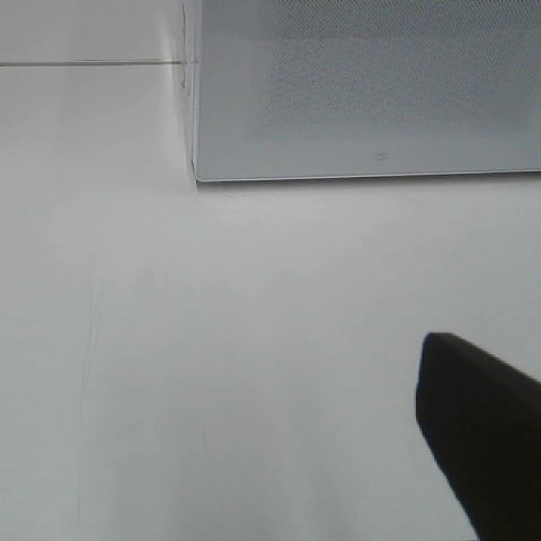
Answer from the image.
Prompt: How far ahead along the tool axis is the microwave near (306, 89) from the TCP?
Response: 38.2 centimetres.

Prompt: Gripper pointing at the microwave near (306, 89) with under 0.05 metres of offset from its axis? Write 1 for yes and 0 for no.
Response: 0

